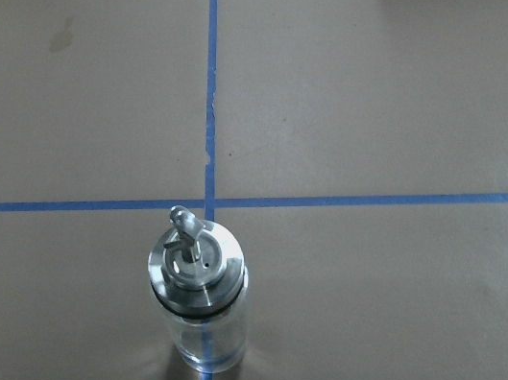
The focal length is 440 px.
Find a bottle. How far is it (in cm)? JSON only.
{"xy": [197, 270], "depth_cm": 22.6}
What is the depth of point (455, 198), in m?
0.434
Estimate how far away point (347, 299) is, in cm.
39.3
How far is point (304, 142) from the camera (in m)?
0.469
